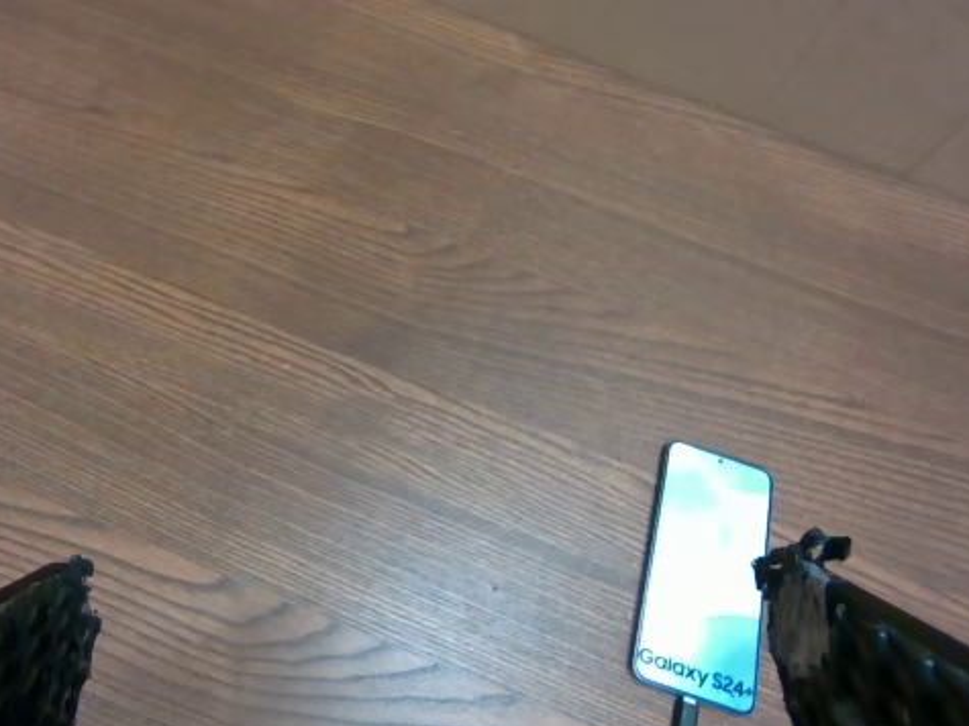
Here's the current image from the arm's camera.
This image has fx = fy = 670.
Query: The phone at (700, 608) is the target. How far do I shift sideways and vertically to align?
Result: 18.1 cm right, then 24.2 cm down.
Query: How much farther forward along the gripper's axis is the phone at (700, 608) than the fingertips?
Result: 23.2 cm.
